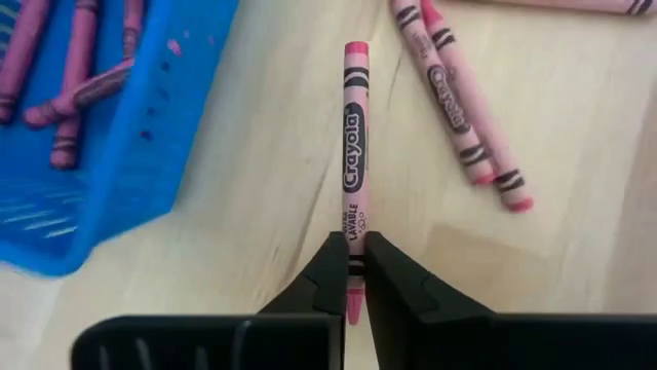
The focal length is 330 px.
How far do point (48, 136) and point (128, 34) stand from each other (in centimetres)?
5.5

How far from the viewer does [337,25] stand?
0.141 m

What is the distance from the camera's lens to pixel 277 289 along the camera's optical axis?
0.133 meters

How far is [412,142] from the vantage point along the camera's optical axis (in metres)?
0.134

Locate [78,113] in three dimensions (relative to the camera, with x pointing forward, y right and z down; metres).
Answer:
(0.133, -0.100, -0.030)

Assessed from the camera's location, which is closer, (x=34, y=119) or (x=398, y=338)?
(x=398, y=338)

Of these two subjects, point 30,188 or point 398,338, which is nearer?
point 398,338

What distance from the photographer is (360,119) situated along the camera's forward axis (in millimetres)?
106

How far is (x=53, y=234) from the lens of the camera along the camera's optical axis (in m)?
0.095

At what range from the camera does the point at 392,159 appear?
134mm

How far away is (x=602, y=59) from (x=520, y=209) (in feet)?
0.227

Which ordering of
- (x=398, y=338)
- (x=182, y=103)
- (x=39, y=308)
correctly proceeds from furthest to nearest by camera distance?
(x=39, y=308)
(x=182, y=103)
(x=398, y=338)

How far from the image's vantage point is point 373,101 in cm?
13.7

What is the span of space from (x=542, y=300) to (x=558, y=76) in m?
0.088

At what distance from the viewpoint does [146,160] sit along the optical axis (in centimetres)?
10.3

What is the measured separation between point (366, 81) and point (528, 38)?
0.259ft

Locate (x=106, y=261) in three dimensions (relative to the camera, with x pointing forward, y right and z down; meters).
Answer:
(0.139, -0.092, 0.031)
